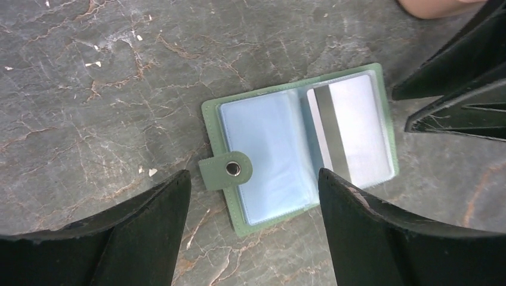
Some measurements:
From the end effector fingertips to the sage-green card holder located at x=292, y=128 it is 6.3 cm.
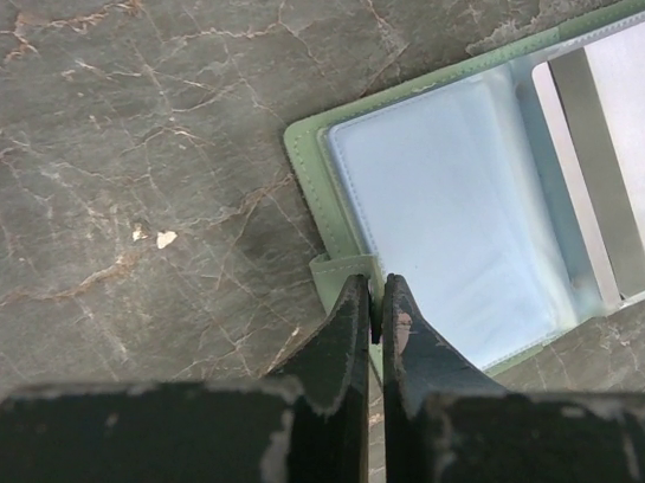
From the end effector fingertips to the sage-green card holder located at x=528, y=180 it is 6.4 cm.
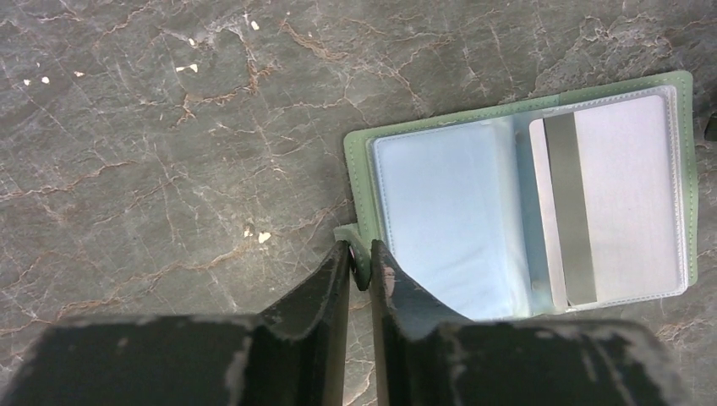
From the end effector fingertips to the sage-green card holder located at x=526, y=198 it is 7.9 cm.
